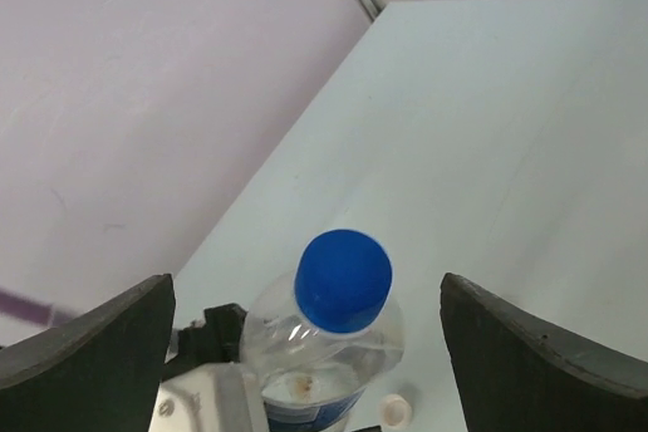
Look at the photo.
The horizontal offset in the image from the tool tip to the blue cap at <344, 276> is 1.2 cm to the right.
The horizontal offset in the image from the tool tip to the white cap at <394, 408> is 8.4 cm to the right.
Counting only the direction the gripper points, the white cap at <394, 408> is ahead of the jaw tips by 8.3 cm.
